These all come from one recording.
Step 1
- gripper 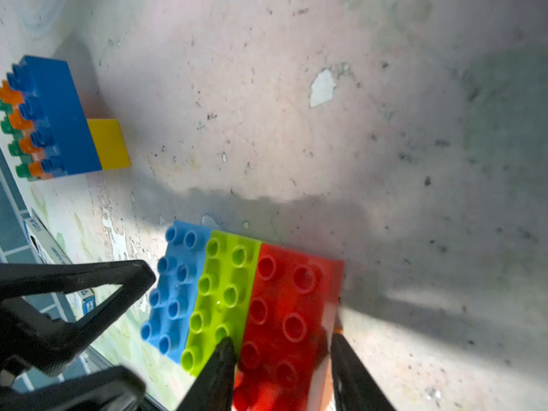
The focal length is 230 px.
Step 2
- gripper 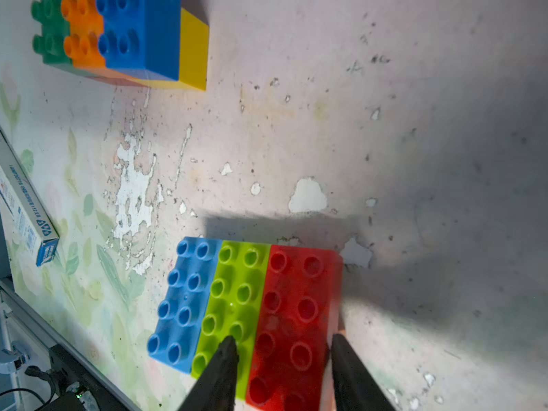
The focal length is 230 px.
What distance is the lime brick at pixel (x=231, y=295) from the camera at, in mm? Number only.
105
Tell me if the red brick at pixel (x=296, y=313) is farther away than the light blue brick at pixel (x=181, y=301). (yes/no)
no
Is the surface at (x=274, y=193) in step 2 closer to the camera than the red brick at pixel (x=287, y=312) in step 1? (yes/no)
no
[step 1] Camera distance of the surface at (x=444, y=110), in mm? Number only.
70
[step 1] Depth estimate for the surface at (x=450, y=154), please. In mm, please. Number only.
71
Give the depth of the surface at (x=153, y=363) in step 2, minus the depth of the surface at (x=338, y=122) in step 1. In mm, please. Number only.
128
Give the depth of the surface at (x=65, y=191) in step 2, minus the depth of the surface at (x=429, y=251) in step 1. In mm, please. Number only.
167
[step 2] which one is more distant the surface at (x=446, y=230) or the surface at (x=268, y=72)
surface at (x=268, y=72)
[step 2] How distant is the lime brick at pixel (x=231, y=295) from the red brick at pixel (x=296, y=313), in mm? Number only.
33
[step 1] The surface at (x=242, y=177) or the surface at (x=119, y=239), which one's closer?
surface at (x=242, y=177)
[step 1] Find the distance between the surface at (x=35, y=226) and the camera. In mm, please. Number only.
387
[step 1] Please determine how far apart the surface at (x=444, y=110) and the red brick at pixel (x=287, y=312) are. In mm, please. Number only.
80
